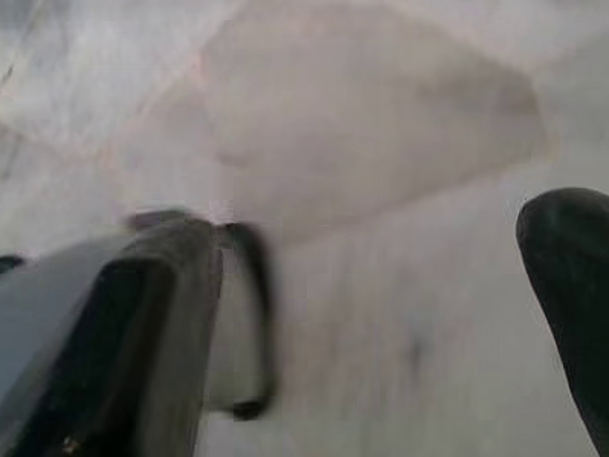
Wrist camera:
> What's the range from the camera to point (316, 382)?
655 mm.
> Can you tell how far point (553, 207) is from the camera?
95 mm.
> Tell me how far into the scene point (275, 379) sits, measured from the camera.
654 mm.
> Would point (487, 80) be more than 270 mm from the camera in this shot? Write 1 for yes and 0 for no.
1
